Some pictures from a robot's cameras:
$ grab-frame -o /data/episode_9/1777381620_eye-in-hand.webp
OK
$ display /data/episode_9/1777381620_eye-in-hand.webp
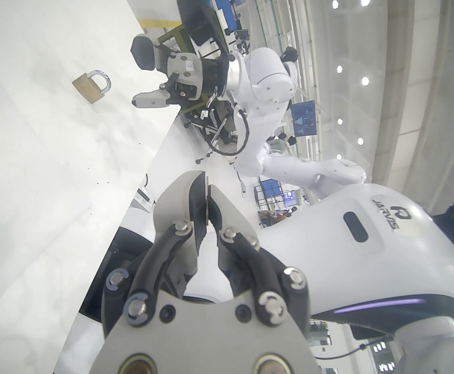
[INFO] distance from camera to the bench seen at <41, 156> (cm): 20.8
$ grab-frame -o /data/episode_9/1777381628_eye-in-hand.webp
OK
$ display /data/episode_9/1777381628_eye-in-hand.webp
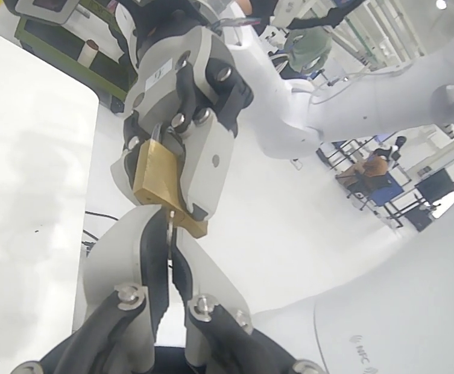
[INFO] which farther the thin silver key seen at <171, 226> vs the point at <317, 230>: point at <317, 230>
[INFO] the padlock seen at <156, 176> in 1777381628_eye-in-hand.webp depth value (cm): 12.9
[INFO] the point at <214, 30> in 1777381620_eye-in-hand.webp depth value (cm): 20.7
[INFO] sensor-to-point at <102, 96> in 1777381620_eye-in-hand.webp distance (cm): 30.0
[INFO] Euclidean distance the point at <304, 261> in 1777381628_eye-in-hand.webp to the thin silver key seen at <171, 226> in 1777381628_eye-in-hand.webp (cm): 250.8
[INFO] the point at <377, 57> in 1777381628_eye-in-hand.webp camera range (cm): 483.2
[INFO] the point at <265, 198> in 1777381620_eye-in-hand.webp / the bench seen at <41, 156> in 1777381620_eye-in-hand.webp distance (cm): 512.0
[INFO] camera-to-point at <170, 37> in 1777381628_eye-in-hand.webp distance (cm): 19.4
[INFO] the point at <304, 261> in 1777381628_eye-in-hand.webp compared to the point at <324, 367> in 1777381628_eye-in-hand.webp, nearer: point at <324, 367> in 1777381628_eye-in-hand.webp
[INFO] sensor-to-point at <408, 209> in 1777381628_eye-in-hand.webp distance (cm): 511.2
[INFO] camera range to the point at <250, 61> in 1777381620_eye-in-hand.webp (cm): 31.6
